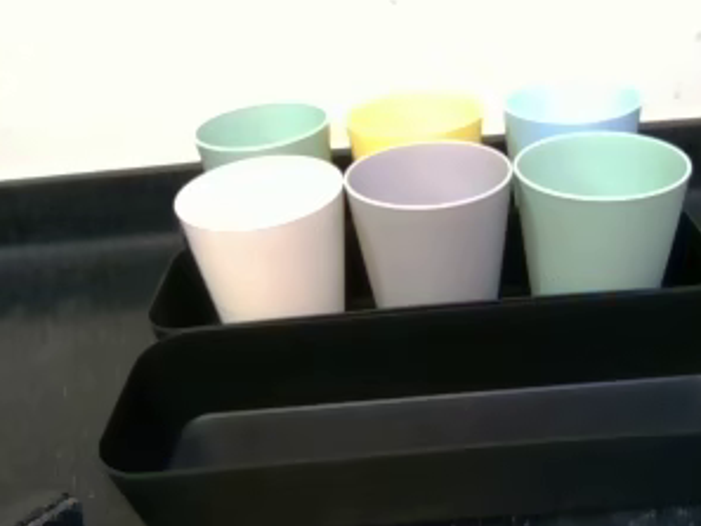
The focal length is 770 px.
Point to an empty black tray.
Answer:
(463,439)

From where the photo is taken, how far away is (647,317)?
1.043 ft

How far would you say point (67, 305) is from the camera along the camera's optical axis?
45.4 centimetres

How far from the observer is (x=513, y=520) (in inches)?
10.69

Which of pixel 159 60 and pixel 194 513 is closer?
pixel 194 513

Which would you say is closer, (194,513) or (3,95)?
(194,513)

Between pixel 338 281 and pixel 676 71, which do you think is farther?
pixel 676 71

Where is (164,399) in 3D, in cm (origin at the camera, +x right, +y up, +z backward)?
(-8.0, -6.0, -33.7)

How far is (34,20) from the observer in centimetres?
47.4

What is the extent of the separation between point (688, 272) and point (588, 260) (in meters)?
0.07

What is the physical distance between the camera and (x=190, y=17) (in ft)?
1.53

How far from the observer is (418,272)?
0.33 m

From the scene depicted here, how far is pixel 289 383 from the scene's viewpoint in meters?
0.34

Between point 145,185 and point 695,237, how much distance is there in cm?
32.9

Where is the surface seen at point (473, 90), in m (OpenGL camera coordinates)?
(0.075, 0.104, -0.468)

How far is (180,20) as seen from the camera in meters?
0.47

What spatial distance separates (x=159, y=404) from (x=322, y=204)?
0.366 feet

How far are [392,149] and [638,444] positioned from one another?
178 mm
